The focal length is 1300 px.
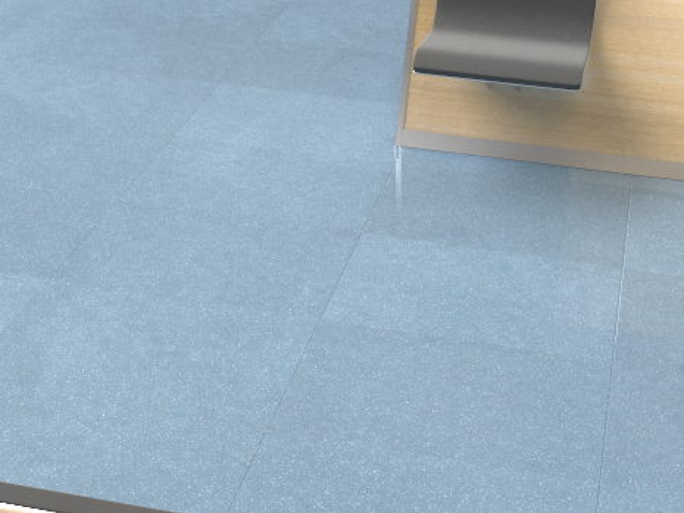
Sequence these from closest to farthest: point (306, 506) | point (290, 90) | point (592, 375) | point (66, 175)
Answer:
point (306, 506), point (592, 375), point (66, 175), point (290, 90)

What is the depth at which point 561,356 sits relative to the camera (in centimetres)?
320

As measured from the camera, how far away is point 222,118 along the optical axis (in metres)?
4.45

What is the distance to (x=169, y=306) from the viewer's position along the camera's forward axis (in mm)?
3357

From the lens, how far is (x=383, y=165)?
4160mm

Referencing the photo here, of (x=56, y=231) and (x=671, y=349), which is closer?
(x=671, y=349)

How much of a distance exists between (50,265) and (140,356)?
0.53 metres

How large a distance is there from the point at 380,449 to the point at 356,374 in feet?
0.98

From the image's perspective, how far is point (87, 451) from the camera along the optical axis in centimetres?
281

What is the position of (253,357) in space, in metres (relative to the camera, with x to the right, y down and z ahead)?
(-0.21, 0.25, 3.16)

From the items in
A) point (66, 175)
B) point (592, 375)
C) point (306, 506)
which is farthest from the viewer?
point (66, 175)

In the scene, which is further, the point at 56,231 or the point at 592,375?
the point at 56,231

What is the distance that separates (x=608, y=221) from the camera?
12.7ft

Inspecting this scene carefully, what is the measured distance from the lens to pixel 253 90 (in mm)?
4683

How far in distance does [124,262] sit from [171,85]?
1.30 meters

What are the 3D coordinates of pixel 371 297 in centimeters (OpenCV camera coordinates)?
(8, 11, 343)

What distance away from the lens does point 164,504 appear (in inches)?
105

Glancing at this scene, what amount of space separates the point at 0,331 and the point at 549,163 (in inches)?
73.2

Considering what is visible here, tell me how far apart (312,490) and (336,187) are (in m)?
1.47

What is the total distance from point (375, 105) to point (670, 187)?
3.57 ft

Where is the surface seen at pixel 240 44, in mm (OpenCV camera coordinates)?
(-390, -812, 5089)

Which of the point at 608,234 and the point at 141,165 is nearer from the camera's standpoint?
the point at 608,234

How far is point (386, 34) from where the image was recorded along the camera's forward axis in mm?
5248
